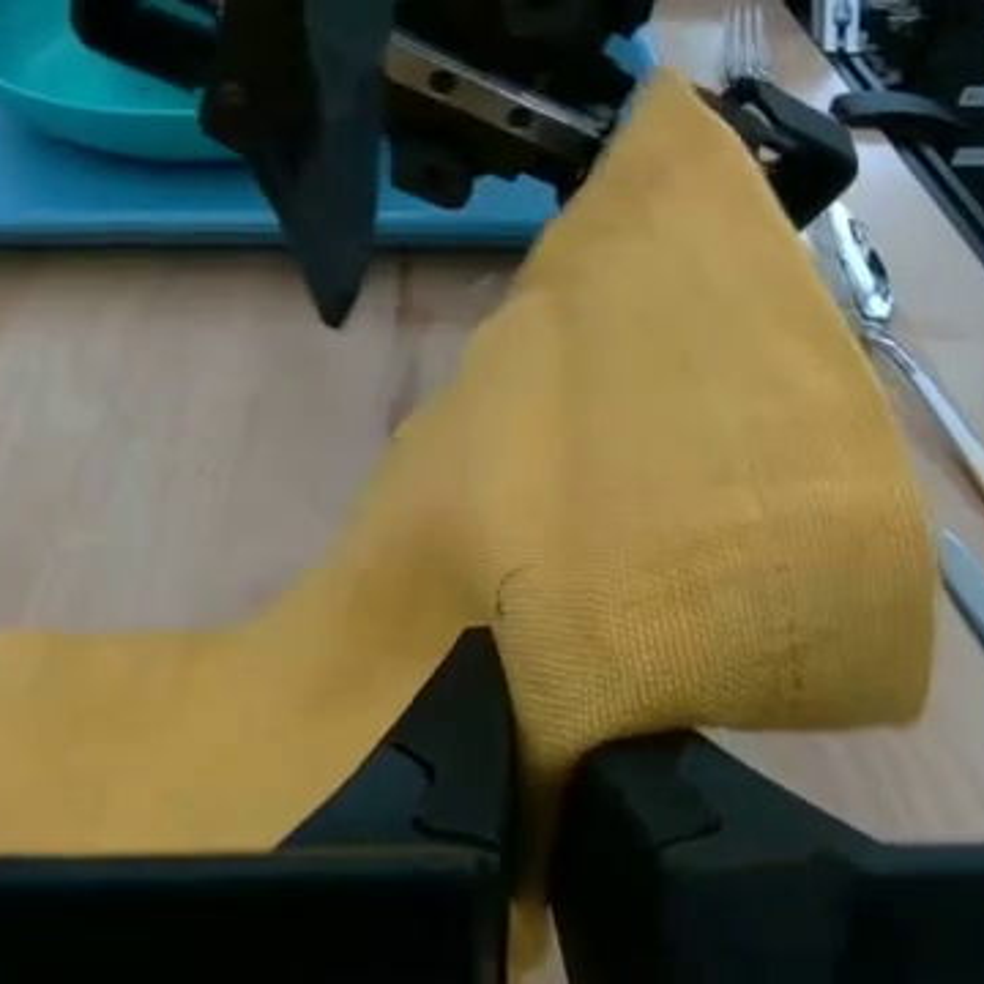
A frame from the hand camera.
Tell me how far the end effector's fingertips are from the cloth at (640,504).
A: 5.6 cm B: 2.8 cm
B
